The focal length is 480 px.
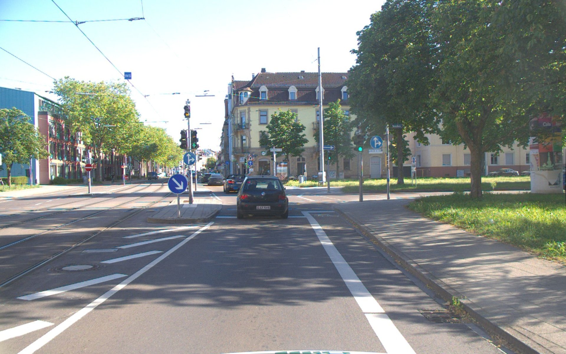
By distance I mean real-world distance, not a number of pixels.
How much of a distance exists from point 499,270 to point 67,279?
6223 millimetres

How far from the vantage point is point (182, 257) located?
848cm

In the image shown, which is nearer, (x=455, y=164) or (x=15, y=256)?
(x=15, y=256)

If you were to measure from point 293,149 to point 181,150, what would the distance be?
38.5 metres

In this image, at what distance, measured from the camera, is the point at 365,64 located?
18.9m

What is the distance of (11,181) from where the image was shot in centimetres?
5732

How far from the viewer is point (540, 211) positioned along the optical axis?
13644 mm

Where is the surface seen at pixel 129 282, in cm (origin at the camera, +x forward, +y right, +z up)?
(662, -220, -143)

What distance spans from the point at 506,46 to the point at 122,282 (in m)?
7.71

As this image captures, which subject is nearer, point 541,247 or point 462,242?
point 541,247

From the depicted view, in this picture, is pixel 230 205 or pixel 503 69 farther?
pixel 230 205

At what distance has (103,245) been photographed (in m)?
10.0

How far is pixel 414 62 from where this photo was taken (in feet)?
52.1

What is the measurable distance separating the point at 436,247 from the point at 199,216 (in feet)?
26.7

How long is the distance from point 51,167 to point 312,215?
68.1 meters

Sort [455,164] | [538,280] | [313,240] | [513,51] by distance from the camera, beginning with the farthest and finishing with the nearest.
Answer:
[455,164] > [313,240] > [513,51] > [538,280]

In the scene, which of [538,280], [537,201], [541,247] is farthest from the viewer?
[537,201]

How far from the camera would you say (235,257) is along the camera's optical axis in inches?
340

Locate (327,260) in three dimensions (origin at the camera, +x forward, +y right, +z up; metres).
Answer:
(8.50, 0.71, -1.46)

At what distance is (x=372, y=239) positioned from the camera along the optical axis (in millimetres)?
11047

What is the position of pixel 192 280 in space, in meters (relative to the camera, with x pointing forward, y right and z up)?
(6.78, -1.36, -1.44)

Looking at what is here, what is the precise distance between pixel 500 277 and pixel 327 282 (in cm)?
235

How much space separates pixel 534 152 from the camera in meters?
22.5
